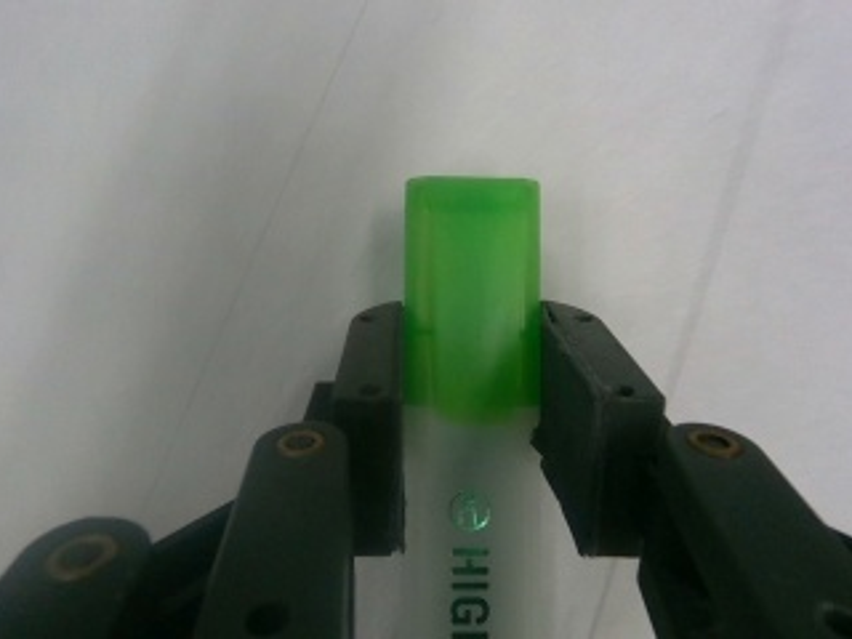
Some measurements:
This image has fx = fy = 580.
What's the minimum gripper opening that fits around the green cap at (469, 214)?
about 2.1 centimeters
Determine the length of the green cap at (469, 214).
about 3.7 centimeters
